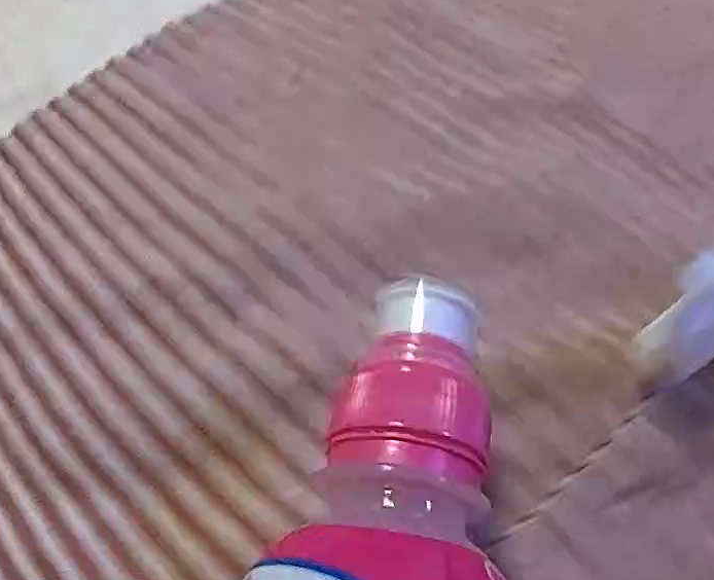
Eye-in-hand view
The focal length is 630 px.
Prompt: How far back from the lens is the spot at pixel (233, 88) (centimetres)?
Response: 22.7 cm

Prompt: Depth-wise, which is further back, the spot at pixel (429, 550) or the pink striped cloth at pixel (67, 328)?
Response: the pink striped cloth at pixel (67, 328)

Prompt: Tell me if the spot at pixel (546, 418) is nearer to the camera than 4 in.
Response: no

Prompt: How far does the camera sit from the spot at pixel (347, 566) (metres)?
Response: 0.090 m

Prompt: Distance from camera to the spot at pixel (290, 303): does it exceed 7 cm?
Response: yes

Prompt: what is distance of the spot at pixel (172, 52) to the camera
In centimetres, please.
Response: 24.4 cm

